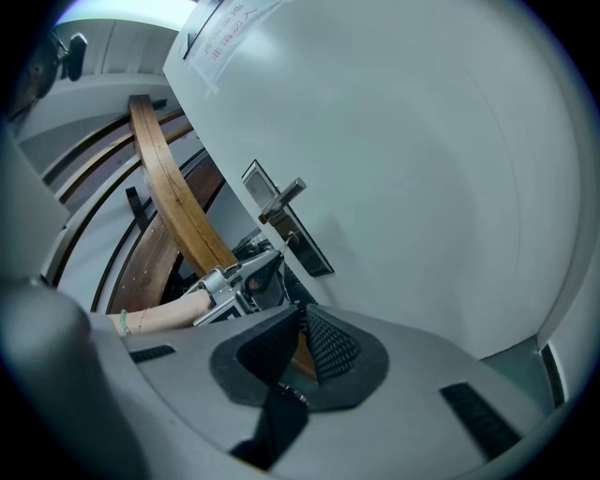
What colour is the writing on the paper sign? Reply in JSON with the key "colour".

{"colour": "red"}

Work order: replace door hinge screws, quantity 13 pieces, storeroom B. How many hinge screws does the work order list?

The work order lists 13 pieces.

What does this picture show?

A fisheye view from a gripper shows a white door with a metal lever handle, with a person's arm and some curved-looking wooden beams to the left.

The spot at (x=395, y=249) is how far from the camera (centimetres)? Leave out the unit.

26.1

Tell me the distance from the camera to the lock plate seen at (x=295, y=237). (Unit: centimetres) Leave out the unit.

35.1

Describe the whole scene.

A large white door with a metal lever handle fills much of the view, and a paper sign with red writing is stuck near its top. To the left are wooden pieces that look curved through the wide lens, along with a person's arm beside a metallic device. The grey body and dark, textured fingers of the gripper take up the bottom of the picture.

